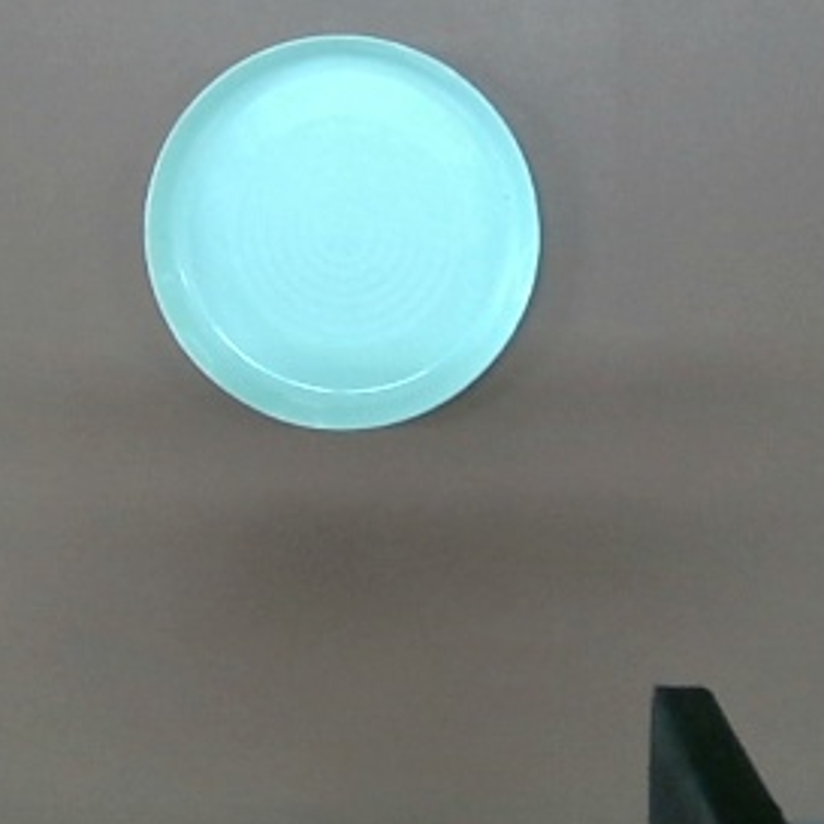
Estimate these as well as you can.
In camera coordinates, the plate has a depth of 55.5cm.
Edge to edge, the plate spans 18.5cm.
